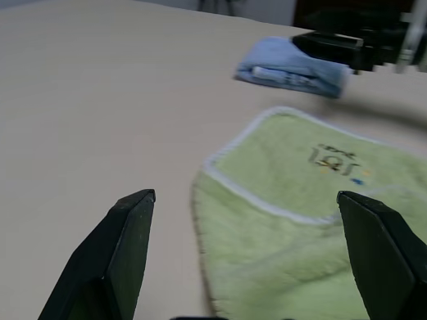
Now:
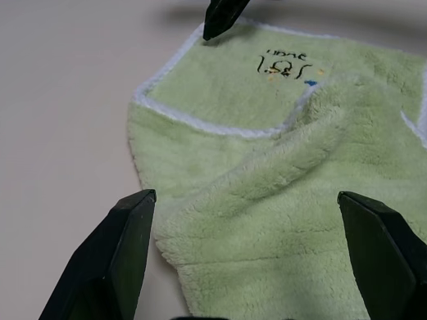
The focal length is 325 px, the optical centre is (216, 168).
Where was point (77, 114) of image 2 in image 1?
[150, 171]
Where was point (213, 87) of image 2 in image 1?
[270, 170]
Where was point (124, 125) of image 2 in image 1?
[190, 189]
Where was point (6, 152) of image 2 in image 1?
[86, 192]
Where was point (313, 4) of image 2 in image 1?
[364, 110]
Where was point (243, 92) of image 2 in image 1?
[296, 178]
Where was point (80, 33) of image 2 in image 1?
[159, 99]
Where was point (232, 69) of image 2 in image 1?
[288, 156]
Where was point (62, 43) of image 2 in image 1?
[143, 105]
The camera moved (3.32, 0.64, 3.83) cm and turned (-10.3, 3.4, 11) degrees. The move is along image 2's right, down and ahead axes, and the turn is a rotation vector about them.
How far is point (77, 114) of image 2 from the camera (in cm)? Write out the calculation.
Same point in image 1: (150, 171)
Lens distortion: small
Without the rotation = (150, 171) rotated by (10.3, -3.4, -11) degrees = (125, 127)
Parallax in x = 125 - 77 = 48 px
Pixels from centre = 125 - 216 = -91 px
Depth = (focal length · move right - pixels from centre · move ahead) / parallax = (325 · 3.32 - (-91) · 3.83) / 48 = (1079 - (-348.53)) / 48 = 1427.53 / 48 = 29.7 cm
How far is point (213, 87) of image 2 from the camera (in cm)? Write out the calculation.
Same point in image 1: (270, 170)
Lens distortion: small
Without the rotation = (270, 170) rotated by (10.3, -3.4, -11) degrees = (245, 103)
Parallax in x = 245 - 213 = 32 px
Pixels from centre = 245 - 216 = 29 px
Depth = (focal length · move right - pixels from centre · move ahead) / parallax = (325 · 3.32 - 29 · 3.83) / 32 = (1079 - 111.07) / 32 = 967.93 / 32 = 30.2 cm
